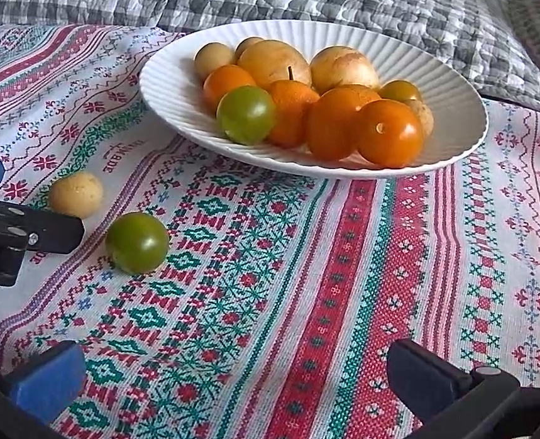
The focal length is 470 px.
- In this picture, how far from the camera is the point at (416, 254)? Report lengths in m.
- 0.207 m.
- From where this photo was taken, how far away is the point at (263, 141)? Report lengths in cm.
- Approximately 25.1 cm.
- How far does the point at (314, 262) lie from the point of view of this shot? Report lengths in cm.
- 20.8 cm or so.
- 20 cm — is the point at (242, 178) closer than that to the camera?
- No
